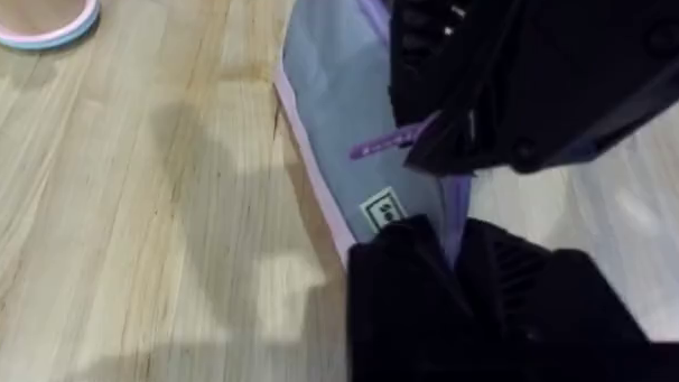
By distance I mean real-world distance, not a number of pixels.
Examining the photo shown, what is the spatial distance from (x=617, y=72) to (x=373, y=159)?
12.4 centimetres

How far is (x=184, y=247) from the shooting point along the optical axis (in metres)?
0.252

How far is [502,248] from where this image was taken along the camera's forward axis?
0.535 ft

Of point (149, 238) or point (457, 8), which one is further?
point (149, 238)

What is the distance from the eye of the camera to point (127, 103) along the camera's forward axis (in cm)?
28.9

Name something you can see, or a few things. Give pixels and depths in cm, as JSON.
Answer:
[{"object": "bag", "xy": [345, 124], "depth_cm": 20.8}, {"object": "small label", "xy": [382, 210], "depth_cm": 20.0}]

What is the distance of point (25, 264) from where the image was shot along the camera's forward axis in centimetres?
23.6

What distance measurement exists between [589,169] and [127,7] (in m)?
0.386

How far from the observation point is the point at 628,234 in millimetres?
298

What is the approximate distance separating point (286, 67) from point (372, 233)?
0.434 feet

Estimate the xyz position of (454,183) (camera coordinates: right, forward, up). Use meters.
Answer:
(0.051, 0.181, 0.003)

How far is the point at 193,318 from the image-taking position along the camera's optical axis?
0.235 meters

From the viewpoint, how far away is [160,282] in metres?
0.241

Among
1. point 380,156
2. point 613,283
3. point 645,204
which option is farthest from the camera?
point 645,204

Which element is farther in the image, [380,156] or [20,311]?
[20,311]

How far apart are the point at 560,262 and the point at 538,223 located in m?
0.155

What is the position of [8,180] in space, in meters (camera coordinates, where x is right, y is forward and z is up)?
(-0.206, 0.255, 0.006)

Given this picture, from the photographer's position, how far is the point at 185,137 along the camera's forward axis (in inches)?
11.18
